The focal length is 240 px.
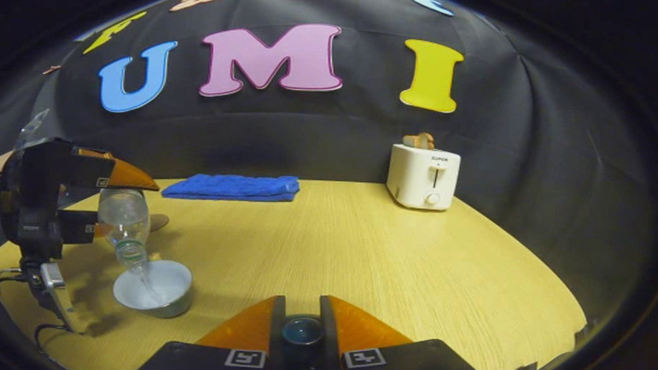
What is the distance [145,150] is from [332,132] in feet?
2.126

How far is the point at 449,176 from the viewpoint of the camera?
50.6cm

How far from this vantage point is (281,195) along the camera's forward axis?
1.826 feet

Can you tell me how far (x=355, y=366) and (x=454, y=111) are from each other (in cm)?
80.6

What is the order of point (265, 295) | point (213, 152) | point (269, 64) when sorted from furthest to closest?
point (213, 152)
point (269, 64)
point (265, 295)

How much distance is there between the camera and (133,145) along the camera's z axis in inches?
23.64

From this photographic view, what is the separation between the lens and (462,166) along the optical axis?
2.391ft

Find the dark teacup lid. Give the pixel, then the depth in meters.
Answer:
[302, 333], 0.093 meters

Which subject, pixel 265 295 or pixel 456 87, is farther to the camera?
pixel 456 87

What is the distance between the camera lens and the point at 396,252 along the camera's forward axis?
13.63 inches

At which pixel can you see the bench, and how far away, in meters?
(387, 268), 0.302 meters

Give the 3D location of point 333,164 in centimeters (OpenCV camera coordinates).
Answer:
(1.6, -7.3, 72.8)

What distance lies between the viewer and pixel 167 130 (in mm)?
611

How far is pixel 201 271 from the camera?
0.846 ft

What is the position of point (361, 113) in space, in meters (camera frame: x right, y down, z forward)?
(0.099, -0.244, 0.661)

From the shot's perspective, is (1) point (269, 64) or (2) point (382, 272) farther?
(1) point (269, 64)

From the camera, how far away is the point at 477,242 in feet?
1.266

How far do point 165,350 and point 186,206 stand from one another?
20.76 inches

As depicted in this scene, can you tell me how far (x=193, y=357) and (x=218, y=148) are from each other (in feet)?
2.350
